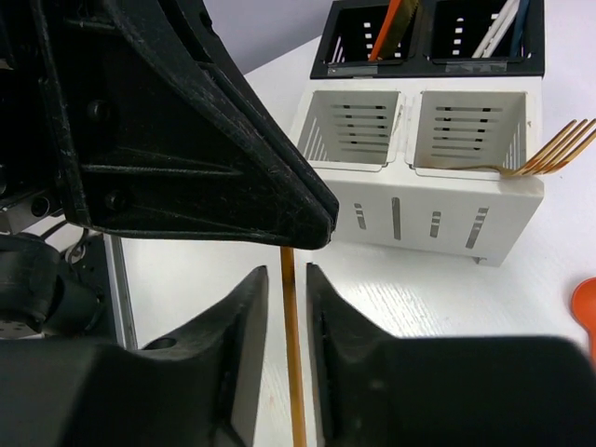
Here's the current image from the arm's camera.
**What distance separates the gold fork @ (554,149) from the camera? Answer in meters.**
0.196

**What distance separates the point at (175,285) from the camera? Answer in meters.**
0.427

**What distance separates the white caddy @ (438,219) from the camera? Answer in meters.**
0.288

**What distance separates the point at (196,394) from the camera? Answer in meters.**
0.050

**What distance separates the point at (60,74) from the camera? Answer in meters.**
0.097

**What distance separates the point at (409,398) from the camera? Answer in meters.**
0.030

